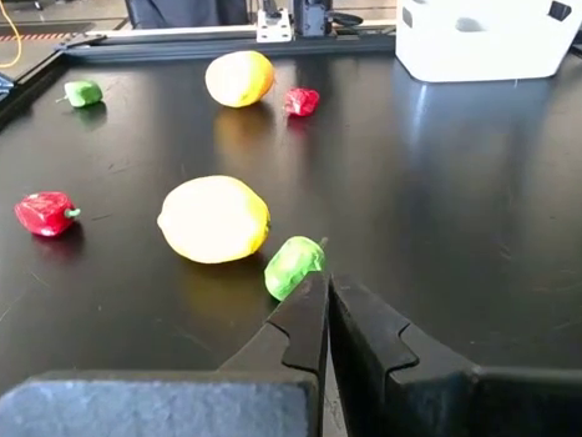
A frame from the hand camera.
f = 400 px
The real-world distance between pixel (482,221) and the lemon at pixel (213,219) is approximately 19 centimeters.
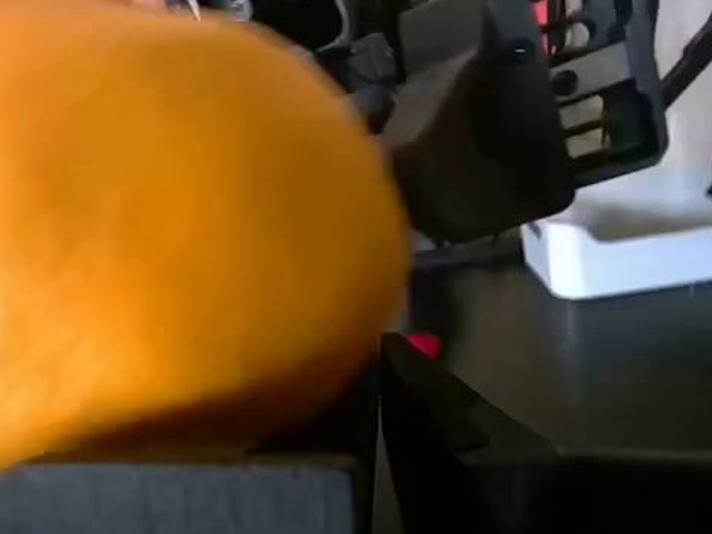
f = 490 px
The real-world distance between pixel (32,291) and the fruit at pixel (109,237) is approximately 1 centimeter.
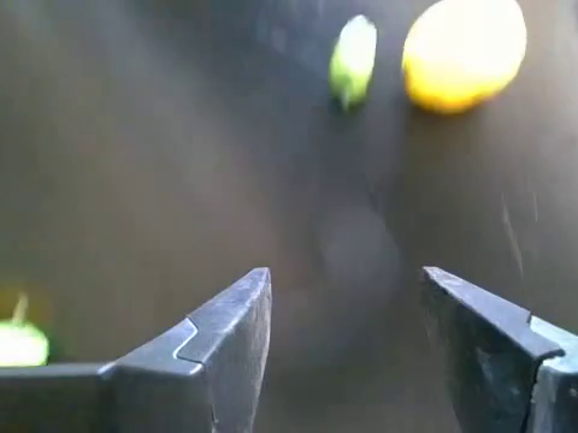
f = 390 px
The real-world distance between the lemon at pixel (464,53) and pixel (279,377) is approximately 18 centimeters.
